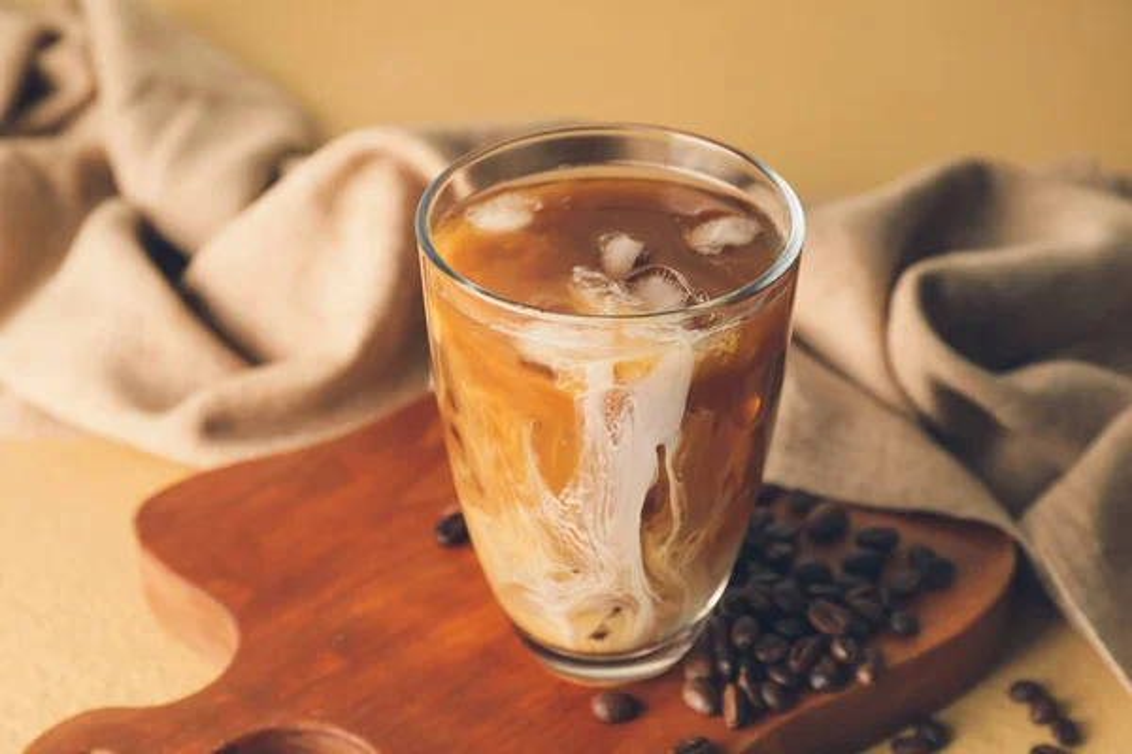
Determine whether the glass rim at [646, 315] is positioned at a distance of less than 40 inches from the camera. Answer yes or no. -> yes
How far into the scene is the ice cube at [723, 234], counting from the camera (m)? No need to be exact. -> 0.51
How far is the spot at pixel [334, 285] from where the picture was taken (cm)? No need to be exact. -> 67
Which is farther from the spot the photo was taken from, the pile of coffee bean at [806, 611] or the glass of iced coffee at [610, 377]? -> pile of coffee bean
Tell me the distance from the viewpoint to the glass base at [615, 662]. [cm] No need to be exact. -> 54
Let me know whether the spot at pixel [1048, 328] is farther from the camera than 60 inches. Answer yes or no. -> no
